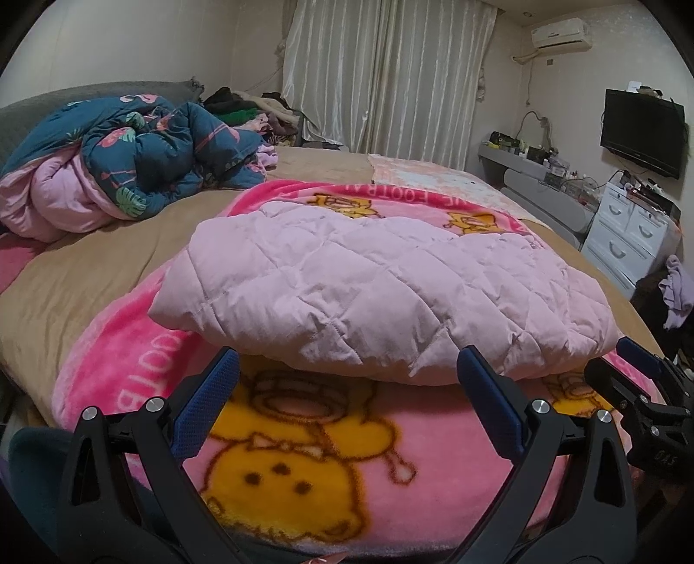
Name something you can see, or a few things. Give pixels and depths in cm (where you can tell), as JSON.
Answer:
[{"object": "crumpled dark blue floral duvet", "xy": [143, 161], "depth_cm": 56.5}, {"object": "pink cartoon blanket", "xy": [304, 456], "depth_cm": 18.5}, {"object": "pale pink quilted jacket", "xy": [369, 286], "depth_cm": 22.1}, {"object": "wall TV", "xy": [642, 130]}]

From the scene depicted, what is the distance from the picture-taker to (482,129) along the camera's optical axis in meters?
2.405

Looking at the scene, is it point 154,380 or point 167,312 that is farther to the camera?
point 154,380

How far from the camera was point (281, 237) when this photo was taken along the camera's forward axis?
0.268 meters

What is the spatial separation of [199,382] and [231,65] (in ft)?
11.004

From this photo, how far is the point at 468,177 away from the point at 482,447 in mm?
1628

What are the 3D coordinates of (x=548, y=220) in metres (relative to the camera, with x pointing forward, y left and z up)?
(1.471, -1.430, 0.393)

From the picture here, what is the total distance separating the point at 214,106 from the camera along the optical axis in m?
1.648

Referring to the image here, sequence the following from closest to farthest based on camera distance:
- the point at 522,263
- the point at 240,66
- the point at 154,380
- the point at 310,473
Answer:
the point at 310,473, the point at 154,380, the point at 522,263, the point at 240,66

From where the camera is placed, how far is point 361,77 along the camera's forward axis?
2134 mm

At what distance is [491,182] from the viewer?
261.1 centimetres

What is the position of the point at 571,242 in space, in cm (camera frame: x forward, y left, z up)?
(123.6, -141.9, 21.3)

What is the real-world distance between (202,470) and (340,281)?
0.678 feet

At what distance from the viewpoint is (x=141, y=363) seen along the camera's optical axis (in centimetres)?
21.9

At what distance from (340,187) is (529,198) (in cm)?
179.8

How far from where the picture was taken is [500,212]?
0.770 m

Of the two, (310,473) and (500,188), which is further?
(500,188)

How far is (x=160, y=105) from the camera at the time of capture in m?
0.675
